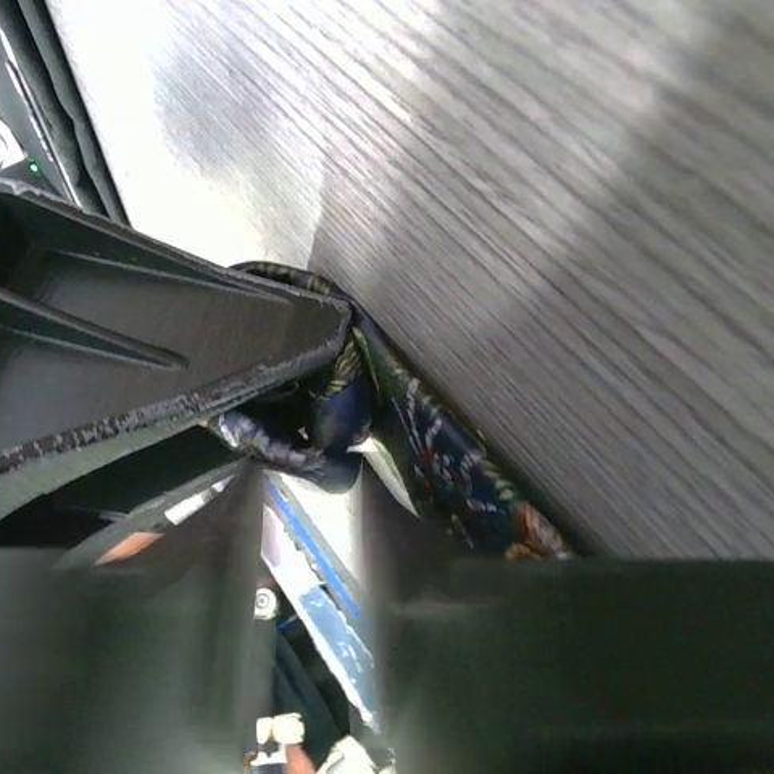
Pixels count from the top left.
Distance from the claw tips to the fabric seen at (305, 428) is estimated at 10 millimeters.
